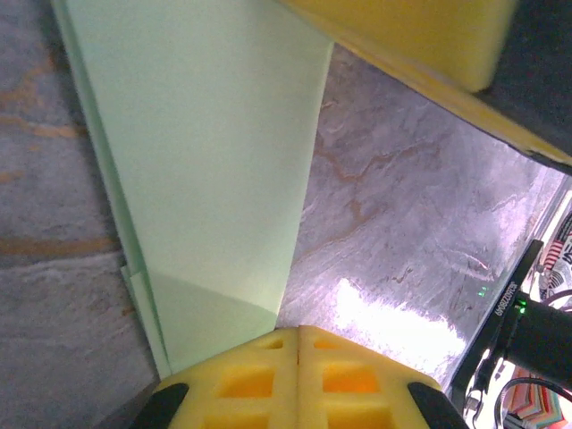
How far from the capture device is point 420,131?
116 millimetres

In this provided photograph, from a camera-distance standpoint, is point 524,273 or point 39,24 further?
point 524,273

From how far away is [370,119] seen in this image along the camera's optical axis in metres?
0.094

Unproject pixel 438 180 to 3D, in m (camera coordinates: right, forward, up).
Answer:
(0.059, 0.138, 0.014)

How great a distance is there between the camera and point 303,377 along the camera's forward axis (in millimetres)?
65

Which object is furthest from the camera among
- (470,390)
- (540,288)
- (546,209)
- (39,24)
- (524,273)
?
(540,288)

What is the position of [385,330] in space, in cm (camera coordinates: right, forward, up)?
(3.9, 14.1, -4.7)

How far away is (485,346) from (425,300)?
164mm

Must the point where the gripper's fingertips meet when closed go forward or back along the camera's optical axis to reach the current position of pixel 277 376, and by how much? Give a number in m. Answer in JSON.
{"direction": "back", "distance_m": 0.027}

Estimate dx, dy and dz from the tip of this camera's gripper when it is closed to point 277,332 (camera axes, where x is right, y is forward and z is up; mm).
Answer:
(-4, -8, 6)

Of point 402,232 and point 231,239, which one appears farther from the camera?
point 402,232

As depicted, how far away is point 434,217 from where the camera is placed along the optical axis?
147 millimetres

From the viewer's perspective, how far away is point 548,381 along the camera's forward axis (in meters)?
0.299

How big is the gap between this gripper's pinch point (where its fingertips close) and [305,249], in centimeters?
2.7

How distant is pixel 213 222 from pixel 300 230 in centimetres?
2.6

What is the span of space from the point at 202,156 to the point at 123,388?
0.142ft

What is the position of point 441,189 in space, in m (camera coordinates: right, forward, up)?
(0.062, 0.144, 0.011)

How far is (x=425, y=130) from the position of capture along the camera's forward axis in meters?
0.119

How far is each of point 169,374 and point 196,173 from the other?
0.039 meters

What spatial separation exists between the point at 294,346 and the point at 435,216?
0.096 metres

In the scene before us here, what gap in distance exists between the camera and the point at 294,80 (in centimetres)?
7.1

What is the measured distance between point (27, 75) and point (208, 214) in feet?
0.109

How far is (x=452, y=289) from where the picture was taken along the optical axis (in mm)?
195

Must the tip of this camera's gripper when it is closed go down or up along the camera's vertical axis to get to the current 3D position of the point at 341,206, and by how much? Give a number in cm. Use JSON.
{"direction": "up", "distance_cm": 3.7}

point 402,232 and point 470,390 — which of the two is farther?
point 470,390

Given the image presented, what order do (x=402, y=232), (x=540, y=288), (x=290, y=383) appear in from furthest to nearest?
(x=540, y=288) > (x=402, y=232) > (x=290, y=383)

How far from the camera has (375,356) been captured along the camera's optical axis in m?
0.072
